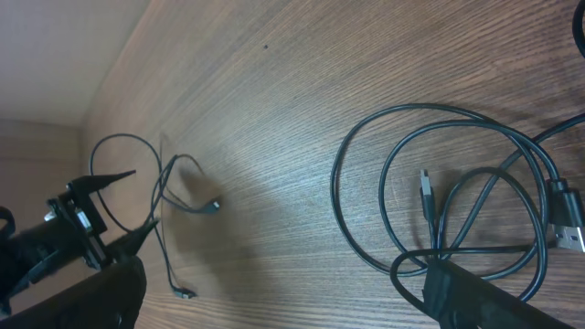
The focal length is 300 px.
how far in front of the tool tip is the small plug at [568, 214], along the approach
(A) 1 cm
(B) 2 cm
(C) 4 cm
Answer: C
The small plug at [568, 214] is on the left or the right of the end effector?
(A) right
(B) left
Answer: A
